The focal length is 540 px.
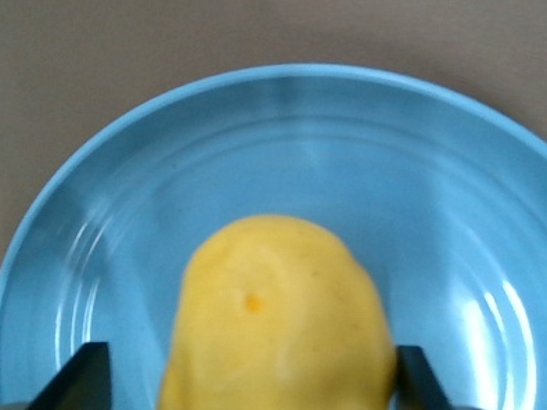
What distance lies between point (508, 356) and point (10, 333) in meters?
0.150

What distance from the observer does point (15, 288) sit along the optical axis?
0.167m

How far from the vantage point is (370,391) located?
0.133m

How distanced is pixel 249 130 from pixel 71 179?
53 mm

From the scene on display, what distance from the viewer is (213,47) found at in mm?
155

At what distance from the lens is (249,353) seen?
126mm

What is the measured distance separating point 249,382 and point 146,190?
6.3cm

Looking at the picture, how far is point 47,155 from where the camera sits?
172 millimetres

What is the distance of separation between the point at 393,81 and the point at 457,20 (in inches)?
1.26

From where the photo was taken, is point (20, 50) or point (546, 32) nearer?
point (546, 32)

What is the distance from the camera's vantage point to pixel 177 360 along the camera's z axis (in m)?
0.137

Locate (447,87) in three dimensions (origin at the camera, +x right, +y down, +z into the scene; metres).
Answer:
(0.049, -0.033, 0.146)

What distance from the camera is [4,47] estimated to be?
16.7 cm

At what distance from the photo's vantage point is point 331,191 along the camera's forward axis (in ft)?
0.489

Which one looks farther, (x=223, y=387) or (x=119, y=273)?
(x=119, y=273)

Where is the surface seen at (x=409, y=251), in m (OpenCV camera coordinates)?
(0.038, 0.013, 0.151)

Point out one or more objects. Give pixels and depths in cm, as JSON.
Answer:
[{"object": "potato", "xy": [269, 359], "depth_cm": 12.5}]
